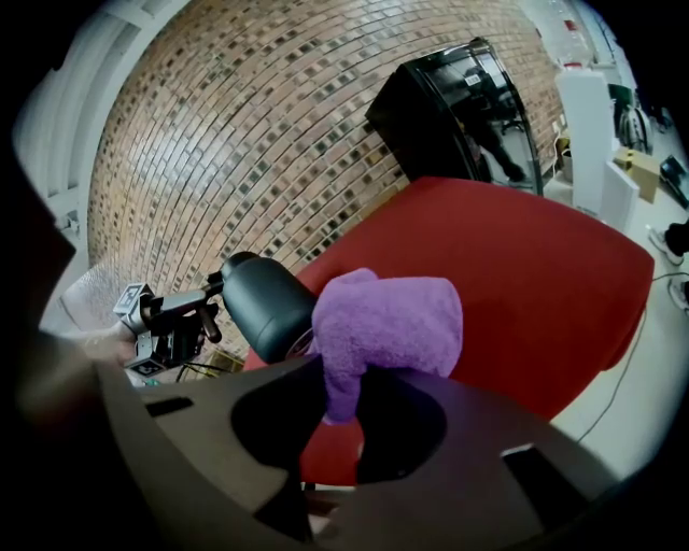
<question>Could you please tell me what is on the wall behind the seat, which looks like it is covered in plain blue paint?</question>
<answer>The wall is not plain blue; it has a brick pattern in brown and tan tones.</answer>
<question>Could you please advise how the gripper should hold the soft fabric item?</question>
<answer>Pinch a fold between the fingers.</answer>
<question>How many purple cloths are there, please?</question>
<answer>Just one.</answer>
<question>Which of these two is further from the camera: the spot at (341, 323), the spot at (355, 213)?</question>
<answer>The spot at (355, 213).</answer>
